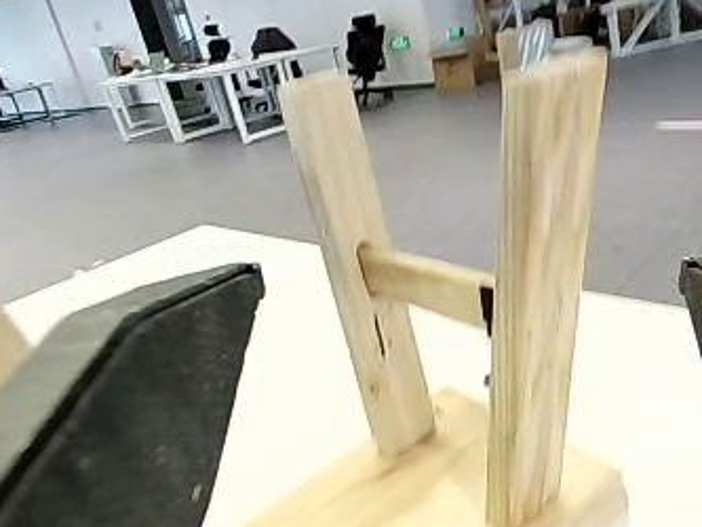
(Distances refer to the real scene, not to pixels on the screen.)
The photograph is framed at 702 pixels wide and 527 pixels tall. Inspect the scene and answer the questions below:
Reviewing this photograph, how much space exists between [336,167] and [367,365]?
0.108m

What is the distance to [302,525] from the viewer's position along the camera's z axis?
0.334 meters

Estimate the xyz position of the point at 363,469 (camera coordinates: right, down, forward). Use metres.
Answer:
(0.008, 0.113, 0.360)

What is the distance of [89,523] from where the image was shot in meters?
0.065

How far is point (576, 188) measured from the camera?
0.206 m

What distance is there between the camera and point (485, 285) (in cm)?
24.6

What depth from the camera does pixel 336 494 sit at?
1.142 feet

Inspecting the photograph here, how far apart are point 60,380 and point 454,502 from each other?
0.284 metres

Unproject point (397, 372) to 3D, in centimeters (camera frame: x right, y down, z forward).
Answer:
(2.6, 5.8, 34.6)

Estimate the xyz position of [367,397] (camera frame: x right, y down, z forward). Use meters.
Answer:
(0.010, 0.072, 0.351)

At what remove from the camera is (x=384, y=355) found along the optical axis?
1.115 feet

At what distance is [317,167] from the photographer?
0.295 metres

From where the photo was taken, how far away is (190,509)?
0.083 m

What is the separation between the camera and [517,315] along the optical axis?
224 mm

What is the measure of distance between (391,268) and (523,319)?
9.0cm
